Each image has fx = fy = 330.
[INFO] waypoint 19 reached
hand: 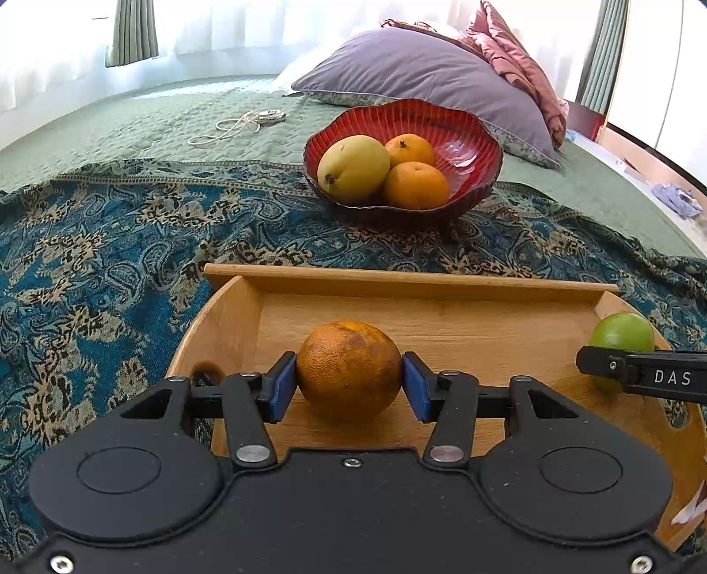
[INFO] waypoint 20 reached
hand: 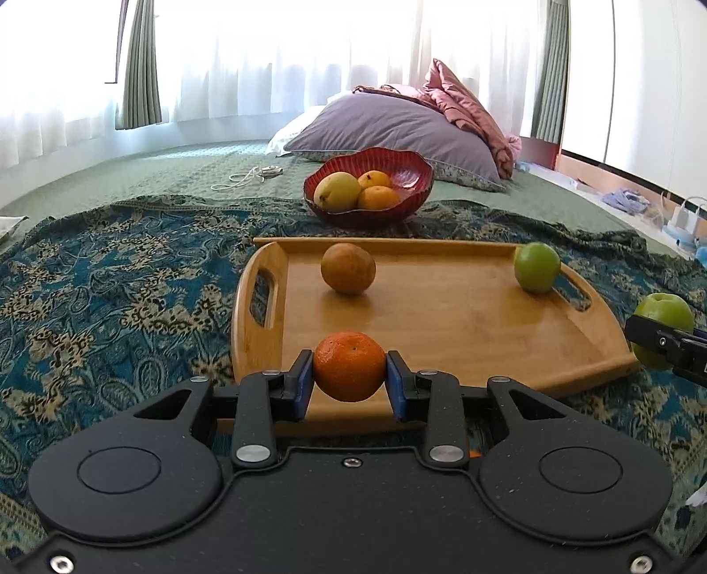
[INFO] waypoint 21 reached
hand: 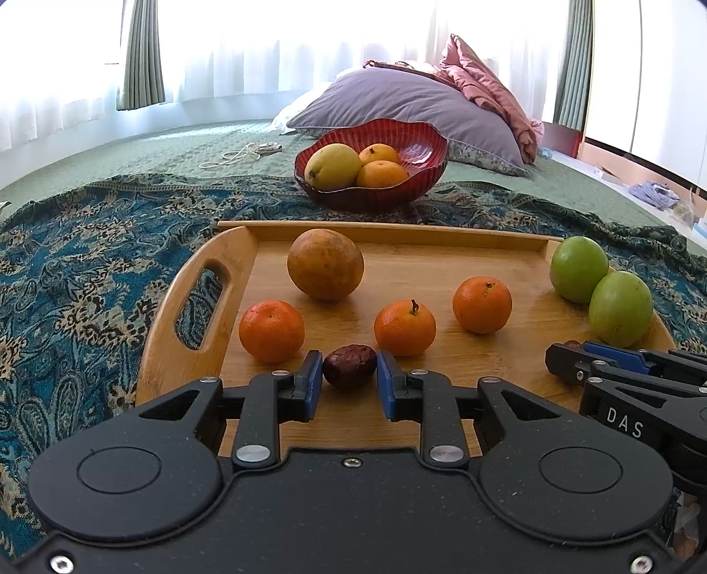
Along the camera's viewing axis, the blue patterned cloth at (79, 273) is 24.3cm out.
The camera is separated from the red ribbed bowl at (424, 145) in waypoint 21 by 45.0cm.
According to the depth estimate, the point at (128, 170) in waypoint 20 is 97.3cm from the camera.
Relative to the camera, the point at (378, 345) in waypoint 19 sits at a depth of 13.9cm.
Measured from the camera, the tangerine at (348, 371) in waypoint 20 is 12.8cm away.
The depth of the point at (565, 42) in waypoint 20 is 117.2cm.
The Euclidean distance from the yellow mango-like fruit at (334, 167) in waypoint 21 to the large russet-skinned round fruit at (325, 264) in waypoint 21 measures 22.7cm.
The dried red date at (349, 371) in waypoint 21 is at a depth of 15.1cm.
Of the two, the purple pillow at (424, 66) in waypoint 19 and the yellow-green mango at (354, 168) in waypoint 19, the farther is the purple pillow.
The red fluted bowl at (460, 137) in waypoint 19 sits 36.1cm from the camera.
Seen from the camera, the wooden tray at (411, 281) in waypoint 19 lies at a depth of 22.9cm.
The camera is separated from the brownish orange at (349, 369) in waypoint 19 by 13.0cm.
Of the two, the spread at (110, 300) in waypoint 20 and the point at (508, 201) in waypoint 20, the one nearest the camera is the spread at (110, 300) in waypoint 20.
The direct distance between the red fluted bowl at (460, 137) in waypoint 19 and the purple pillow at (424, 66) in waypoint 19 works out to 46.0cm.
